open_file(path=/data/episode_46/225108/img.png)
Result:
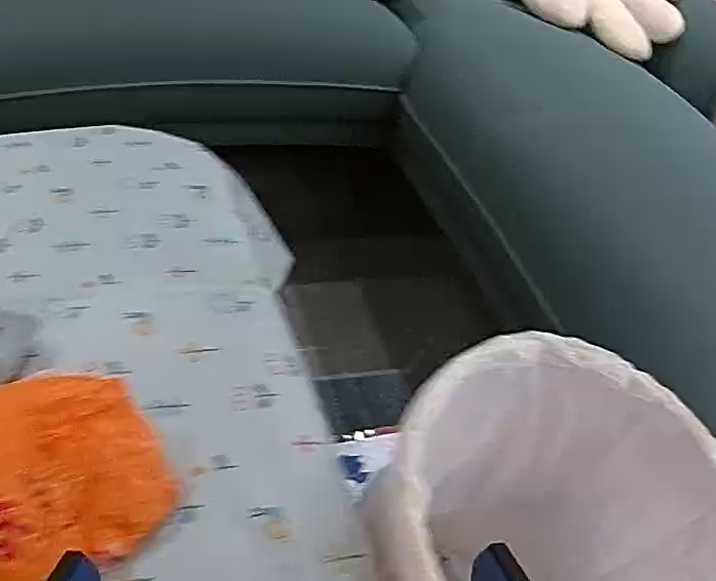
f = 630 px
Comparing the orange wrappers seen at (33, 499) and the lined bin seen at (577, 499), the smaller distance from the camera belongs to the orange wrappers.
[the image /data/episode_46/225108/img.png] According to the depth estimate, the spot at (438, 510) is 46.4 centimetres from the camera.
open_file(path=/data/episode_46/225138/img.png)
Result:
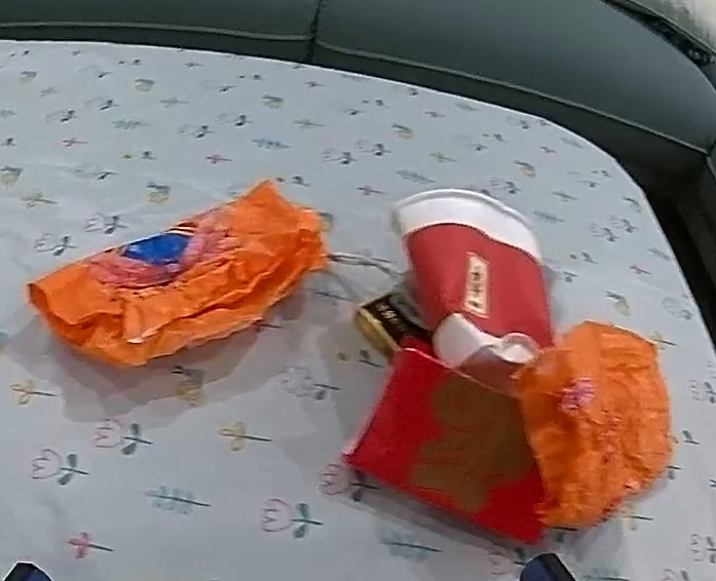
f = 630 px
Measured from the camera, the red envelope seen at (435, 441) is 24.4 centimetres away.
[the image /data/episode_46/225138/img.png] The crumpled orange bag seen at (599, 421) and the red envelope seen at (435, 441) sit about 6.6 centimetres from each other.
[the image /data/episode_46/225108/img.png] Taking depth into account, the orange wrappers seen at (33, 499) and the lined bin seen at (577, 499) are 37.7 centimetres apart.
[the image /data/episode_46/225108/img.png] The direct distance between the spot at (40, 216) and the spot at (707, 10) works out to 156.0 centimetres.
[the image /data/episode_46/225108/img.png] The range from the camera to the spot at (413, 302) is 109.6 centimetres.
